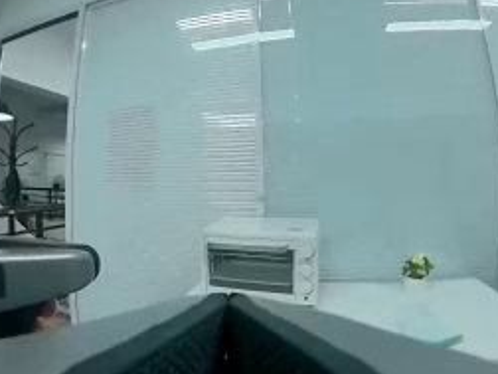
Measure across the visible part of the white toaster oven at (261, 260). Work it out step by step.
Physical size: about 39.6 cm
Endpoints: (203, 258), (316, 262)
Size in pixels = sqrt((316 - 203)^2 + (262 - 258)^2) = 113 px
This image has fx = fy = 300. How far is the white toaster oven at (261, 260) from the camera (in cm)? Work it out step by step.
Depth = focal length * physical size / size in pixels = 300 * 39.6 / 113 = 105.1 cm
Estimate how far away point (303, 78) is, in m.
1.274
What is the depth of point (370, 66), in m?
1.195
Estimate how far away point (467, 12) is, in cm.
107.9
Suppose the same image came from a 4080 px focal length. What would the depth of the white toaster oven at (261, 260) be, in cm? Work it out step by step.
Depth = focal length * physical size / size in pixels = 4080 * 39.6 / 113 = 1429.8 cm
